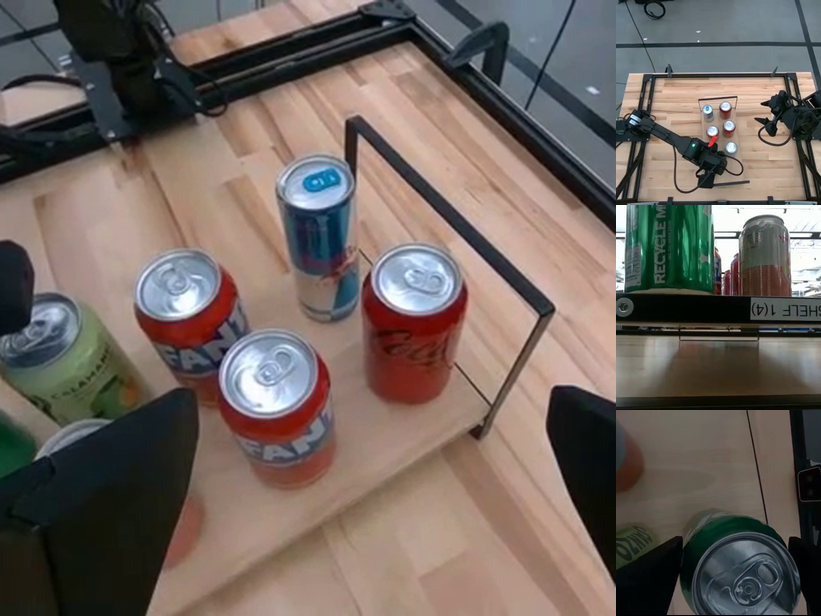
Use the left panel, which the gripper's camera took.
For the fingers to line up with the red can seen at (416, 325), the hand should shift 1.6in to the right.
Moving straight along its axis, the tool tip reaches the level of the red can seen at (416, 325) after 8.1in.
To grasp the slim blue can seen at (319, 231), the jaws have to slide left.
